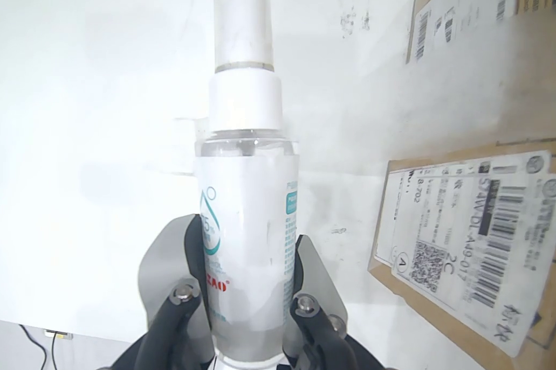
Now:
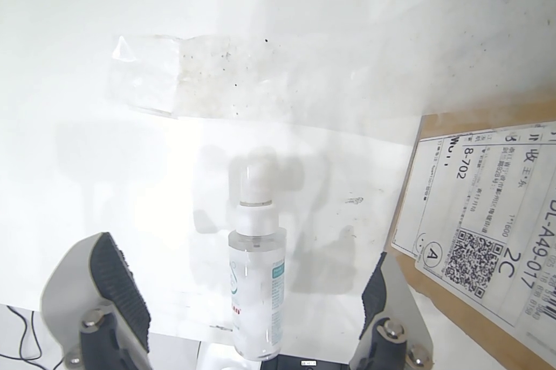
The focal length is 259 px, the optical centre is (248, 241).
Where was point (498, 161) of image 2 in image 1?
[438, 189]
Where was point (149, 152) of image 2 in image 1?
[177, 194]
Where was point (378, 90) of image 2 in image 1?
[351, 138]
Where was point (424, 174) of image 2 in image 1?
[393, 200]
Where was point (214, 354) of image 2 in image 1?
out of view
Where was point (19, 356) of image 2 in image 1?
out of view
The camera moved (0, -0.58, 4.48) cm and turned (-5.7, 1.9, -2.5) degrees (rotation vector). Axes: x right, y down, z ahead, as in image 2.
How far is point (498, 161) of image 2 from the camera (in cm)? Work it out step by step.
Match in image 1: (438, 189)
Lens distortion: too large to triangulate
Estimated depth ≈ 11.0 cm
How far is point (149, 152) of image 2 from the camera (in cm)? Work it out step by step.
Match in image 1: (177, 194)
Lens distortion: small
Without the rotation = (177, 194) rotated by (5.7, -1.9, 2.5) degrees = (169, 163)
Shift in x = 169 - 149 = 20 px
Pixels from centre = 169 - 248 = -79 px
Depth = (focal length * move right - pixels from centre * move ahead) / shift = (259 * 0 - (-79) * 4.48) / 20 = (0 - (-353.92)) / 20 = 353.92 / 20 = 17.7 cm
